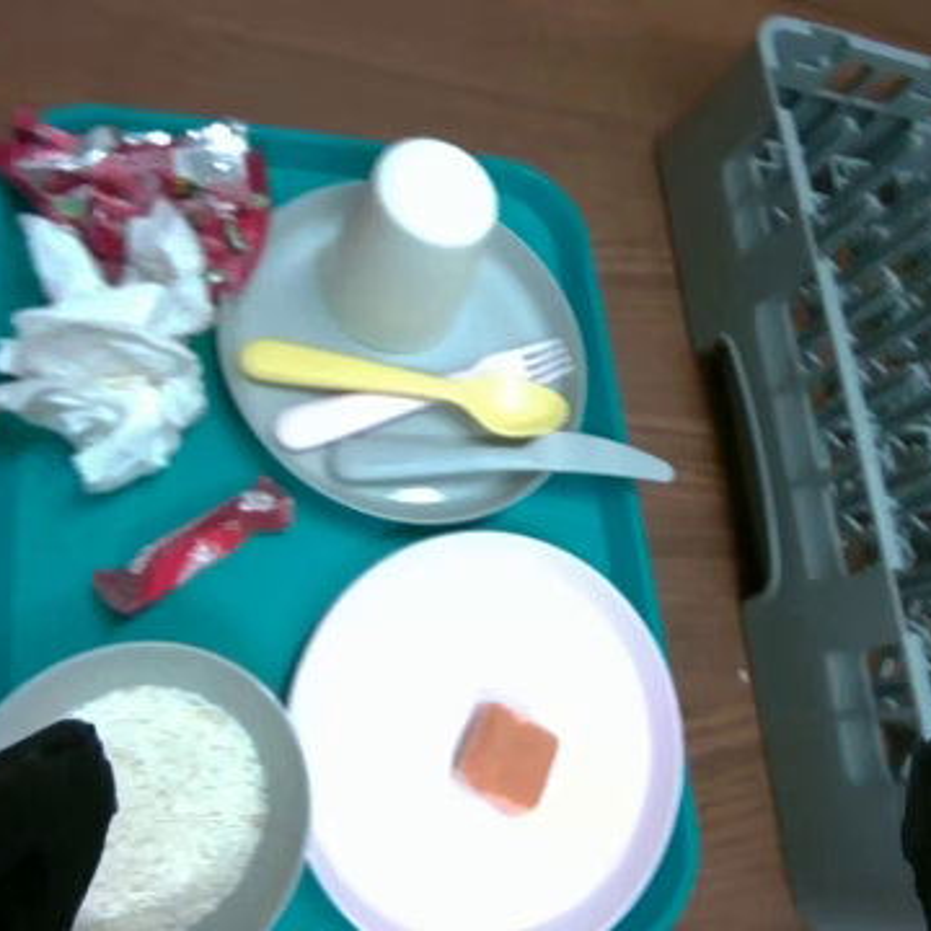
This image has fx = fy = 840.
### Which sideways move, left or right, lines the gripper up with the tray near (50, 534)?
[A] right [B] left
B

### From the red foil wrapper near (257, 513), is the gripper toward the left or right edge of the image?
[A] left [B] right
B

